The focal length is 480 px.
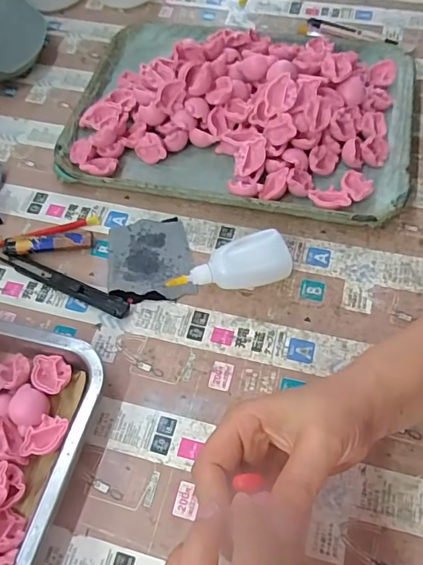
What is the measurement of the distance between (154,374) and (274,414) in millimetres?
142

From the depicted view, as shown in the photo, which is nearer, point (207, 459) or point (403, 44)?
point (207, 459)

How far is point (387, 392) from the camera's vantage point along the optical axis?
0.28 m

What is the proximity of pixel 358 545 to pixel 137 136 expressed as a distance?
408 millimetres

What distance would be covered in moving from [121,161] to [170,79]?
9.1cm

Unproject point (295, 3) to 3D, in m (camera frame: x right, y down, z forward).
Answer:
(0.105, -0.352, 0.660)

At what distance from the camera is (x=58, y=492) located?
0.974 feet

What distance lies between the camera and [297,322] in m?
0.40

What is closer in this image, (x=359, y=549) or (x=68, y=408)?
(x=359, y=549)

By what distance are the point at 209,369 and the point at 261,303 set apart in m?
0.07

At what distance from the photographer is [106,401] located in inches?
14.21

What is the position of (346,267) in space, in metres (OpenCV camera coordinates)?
(0.117, -0.012, 0.435)

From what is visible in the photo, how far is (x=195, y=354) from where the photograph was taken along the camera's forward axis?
386mm

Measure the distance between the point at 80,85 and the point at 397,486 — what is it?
0.53 meters

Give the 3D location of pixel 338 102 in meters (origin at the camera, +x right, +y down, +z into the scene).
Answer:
(0.118, -0.168, 0.486)

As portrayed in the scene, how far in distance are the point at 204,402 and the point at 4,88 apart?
1.496ft

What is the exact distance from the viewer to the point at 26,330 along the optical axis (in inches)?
14.43

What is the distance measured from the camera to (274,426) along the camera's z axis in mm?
256

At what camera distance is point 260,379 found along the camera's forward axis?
373 millimetres

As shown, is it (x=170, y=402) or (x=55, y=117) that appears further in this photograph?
(x=55, y=117)

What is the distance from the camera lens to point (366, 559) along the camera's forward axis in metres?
0.30

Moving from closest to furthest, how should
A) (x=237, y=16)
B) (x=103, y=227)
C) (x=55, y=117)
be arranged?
(x=103, y=227) → (x=55, y=117) → (x=237, y=16)

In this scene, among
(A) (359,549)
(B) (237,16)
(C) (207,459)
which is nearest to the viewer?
(C) (207,459)
